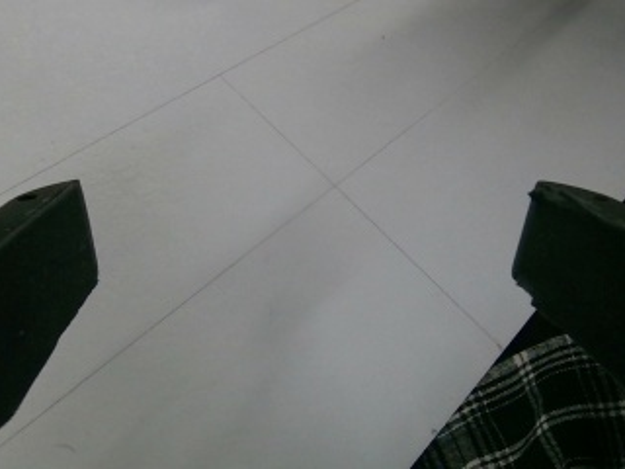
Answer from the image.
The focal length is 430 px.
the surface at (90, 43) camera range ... 8.9 in
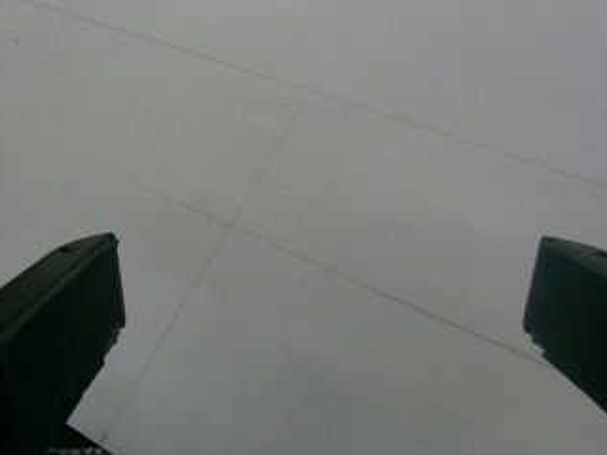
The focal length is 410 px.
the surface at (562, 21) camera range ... 9.8 in
